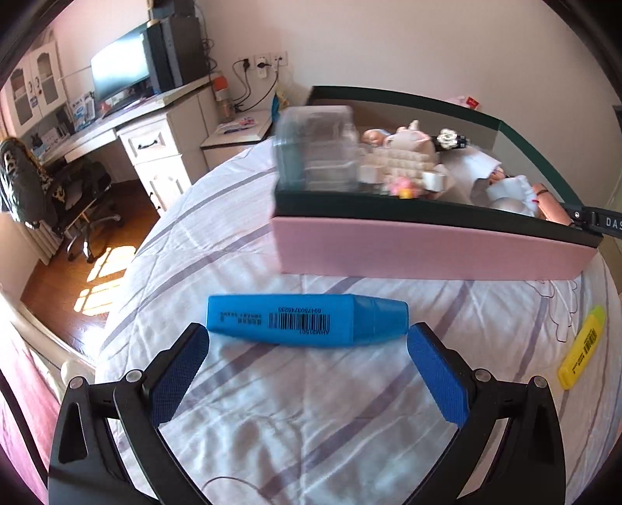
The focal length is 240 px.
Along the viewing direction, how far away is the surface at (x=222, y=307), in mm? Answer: 116 millimeters.
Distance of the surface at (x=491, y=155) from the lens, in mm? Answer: 248 millimeters.
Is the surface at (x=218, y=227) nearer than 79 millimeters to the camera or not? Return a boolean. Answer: False
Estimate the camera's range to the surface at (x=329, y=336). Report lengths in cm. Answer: 10.5 centimeters.
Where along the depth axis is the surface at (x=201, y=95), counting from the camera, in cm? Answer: 85.3 centimeters.
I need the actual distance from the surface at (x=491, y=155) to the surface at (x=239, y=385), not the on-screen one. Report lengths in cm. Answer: 39.7 centimeters.
